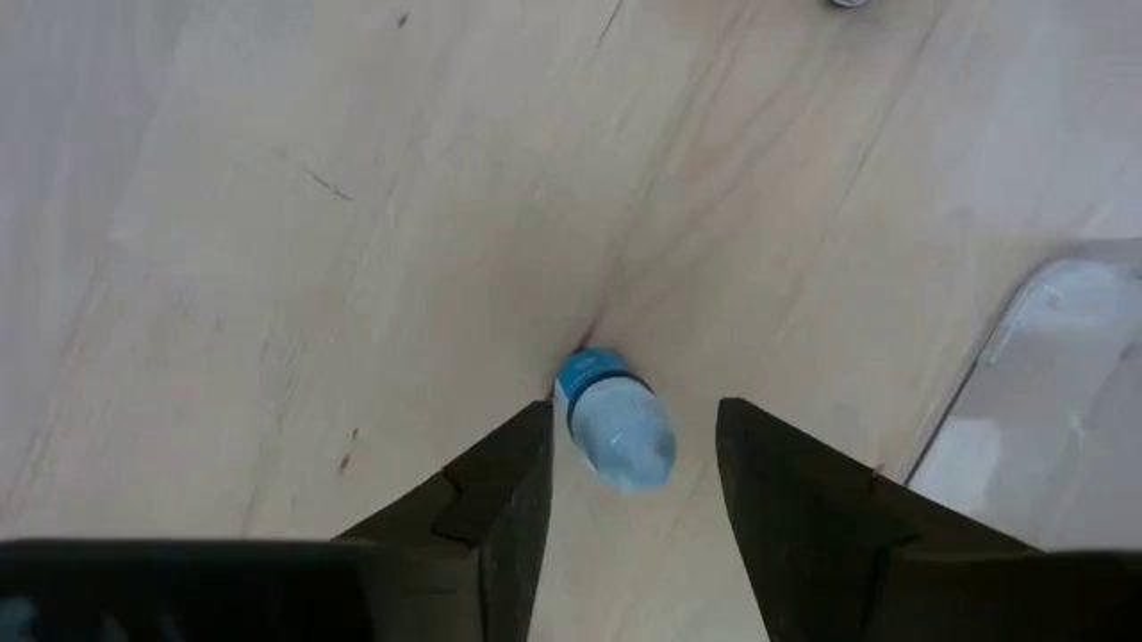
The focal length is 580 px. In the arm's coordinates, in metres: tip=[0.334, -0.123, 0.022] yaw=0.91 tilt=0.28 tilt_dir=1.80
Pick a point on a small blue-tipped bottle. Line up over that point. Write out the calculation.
Small blue-tipped bottle: pixel (609, 403)
Spot straight below the gripper: (629, 428)
Offset right in the image ≈ -0.005 m
Offset up in the image ≈ 0.006 m
Image right, in the arm's axes = (cos(yaw), sin(yaw)) = (cos(0.91), sin(0.91)) = (0.614, 0.790)
Image up, in the arm's axes = (-sin(yaw), cos(yaw)) = (-0.790, 0.614)
Move = offset right × image right + offset up × image up = -0.005 × (0.614, 0.790) + 0.006 × (-0.790, 0.614) = (-0.008, 0.000) m
Target = tip + move = (0.334, -0.123) + (-0.008, 0.000) = (0.326, -0.123) m
Distance to move = √((-0.008)² + 0.000²) = 0.008 m
Lined up before moving (within 0.02 m)? 0.008 < 0.02, so yes
